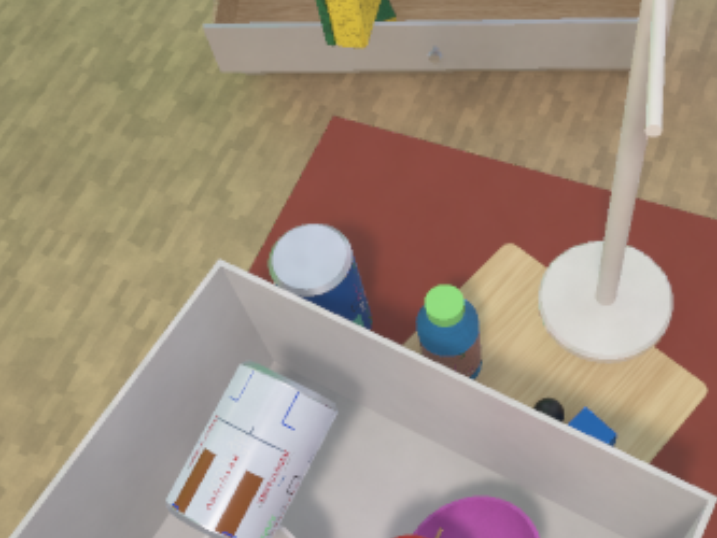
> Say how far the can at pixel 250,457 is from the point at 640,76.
roughly 339 mm
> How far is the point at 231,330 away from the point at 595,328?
roughly 305 mm
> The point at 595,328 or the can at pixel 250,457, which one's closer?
the can at pixel 250,457
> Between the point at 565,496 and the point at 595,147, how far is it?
roughly 1316 mm
